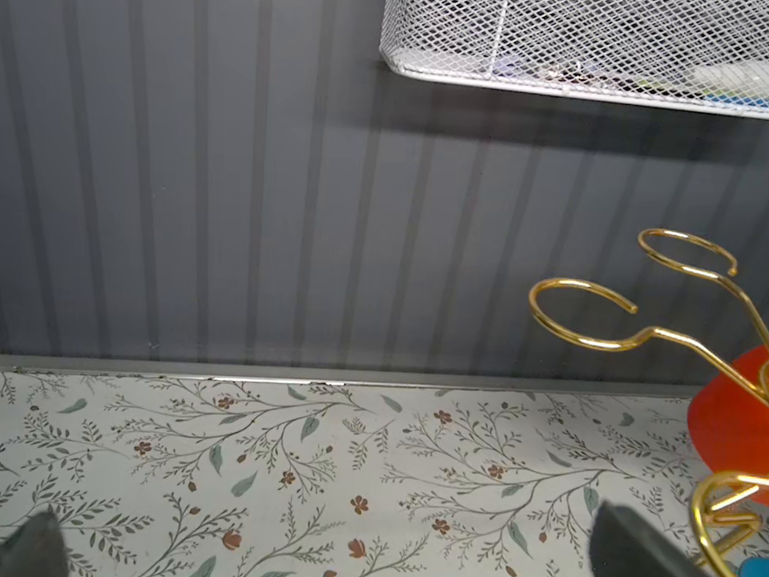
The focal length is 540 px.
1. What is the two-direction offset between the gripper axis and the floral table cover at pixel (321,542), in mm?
4 millimeters to the left, 341 millimeters down.
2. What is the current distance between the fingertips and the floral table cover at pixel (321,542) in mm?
416 millimeters.
